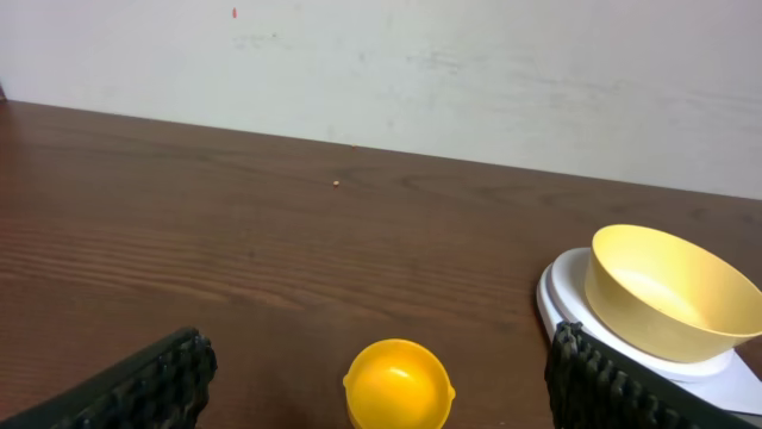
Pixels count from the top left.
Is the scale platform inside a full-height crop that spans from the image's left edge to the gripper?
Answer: no
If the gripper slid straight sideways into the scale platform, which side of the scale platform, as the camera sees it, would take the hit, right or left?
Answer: left
